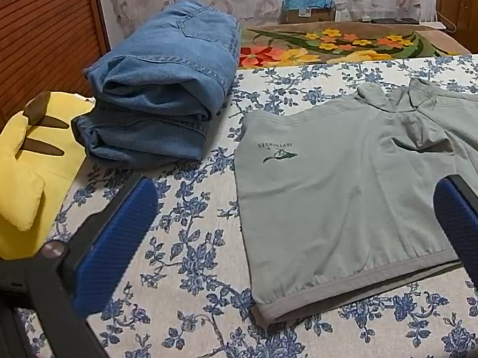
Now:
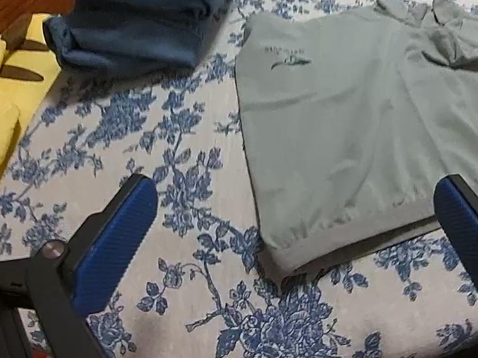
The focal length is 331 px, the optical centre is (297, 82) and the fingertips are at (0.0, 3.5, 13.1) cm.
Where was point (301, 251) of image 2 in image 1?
[280, 305]
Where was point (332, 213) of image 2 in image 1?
[305, 279]
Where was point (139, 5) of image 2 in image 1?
[152, 112]
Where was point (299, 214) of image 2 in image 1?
[281, 280]
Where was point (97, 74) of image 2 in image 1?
[119, 165]
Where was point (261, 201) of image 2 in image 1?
[253, 270]
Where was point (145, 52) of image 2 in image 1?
[159, 150]
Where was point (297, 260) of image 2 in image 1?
[277, 311]
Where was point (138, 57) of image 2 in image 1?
[154, 153]
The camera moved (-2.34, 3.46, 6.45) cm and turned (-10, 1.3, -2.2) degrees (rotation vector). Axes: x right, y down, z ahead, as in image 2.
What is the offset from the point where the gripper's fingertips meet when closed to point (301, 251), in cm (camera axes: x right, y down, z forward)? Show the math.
In image 1: (280, 305)
Lens distortion: too large to triangulate
Depth ≈ 14.7 cm
Right of the camera ≈ 0.2 cm
Down from the camera ≈ 8.2 cm
Offset = (right, down, depth) - fingertips = (0.2, 8.2, 14.7) - (0.0, 3.5, 13.1) = (0.2, 4.7, 1.6) cm
Between the fingers? no
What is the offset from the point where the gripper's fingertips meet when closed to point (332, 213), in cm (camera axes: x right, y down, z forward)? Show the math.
In image 1: (305, 279)
Lens distortion: large, but it mostly cancels out here
Corrected for the turn = (305, 279) rotated by (10, -1.3, 2.2) degrees = (291, 207)
Parallax in x = 291 - 332 = -41 px
Pixels from centre = 291 - 297 = -6 px
Depth = (focal length · move right - pixels from centre · move ahead) / parallax = (331 · (-2.34) - (-6) · 6.45) / (-41) = (-774.54 - (-38.7)) / (-41) = -735.84 / (-41) = 17.9 cm
Right of the camera ≈ 2.1 cm
Down from the camera ≈ 7.6 cm
Offset = (right, down, depth) - fingertips = (2.1, 7.6, 17.9) - (0.0, 3.5, 13.1) = (2.1, 4.1, 4.8) cm
Between the fingers? no
